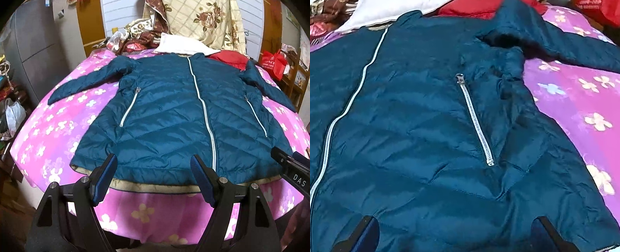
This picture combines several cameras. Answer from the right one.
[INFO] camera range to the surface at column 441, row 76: 0.29m
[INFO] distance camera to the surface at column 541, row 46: 0.40m
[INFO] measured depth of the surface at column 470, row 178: 0.19m
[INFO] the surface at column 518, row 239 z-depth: 0.15m
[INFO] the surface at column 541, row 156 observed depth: 0.20m
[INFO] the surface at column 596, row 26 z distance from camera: 0.93m
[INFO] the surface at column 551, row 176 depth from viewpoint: 0.18m
